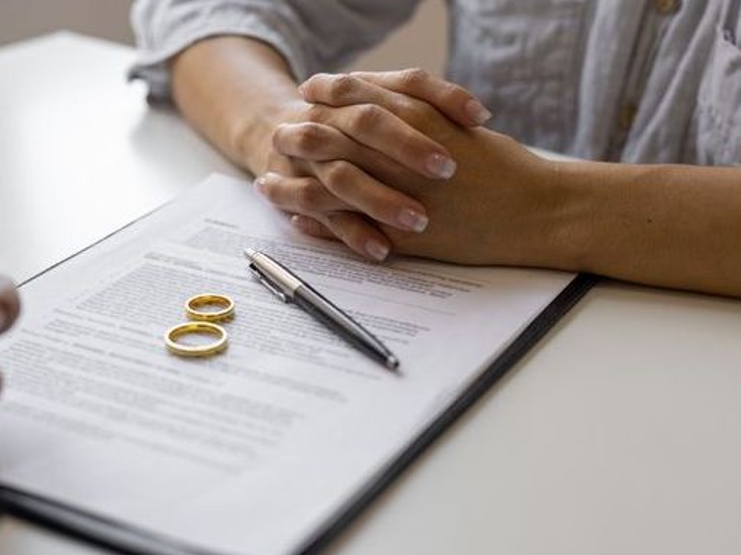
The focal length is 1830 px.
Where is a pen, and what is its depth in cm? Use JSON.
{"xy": [317, 305], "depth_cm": 79.2}
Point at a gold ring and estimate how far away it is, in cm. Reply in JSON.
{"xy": [196, 348], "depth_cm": 75.8}
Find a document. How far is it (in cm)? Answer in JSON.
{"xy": [241, 399], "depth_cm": 72.9}
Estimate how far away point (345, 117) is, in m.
0.89
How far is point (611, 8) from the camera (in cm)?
104.9
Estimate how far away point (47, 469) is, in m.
0.69
